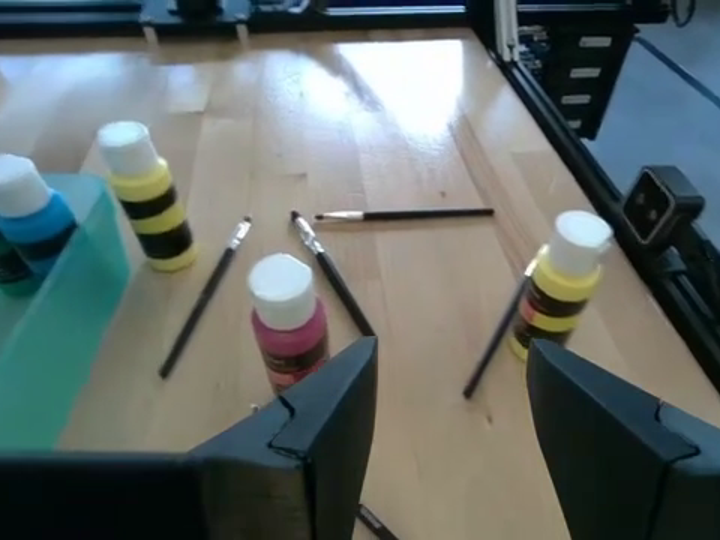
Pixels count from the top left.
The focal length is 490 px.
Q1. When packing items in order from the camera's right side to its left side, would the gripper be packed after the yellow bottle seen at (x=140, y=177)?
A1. no

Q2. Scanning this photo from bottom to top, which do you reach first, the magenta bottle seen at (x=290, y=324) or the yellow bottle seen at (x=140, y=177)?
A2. the magenta bottle

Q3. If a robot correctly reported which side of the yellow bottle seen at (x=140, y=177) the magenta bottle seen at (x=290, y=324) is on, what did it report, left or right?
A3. right

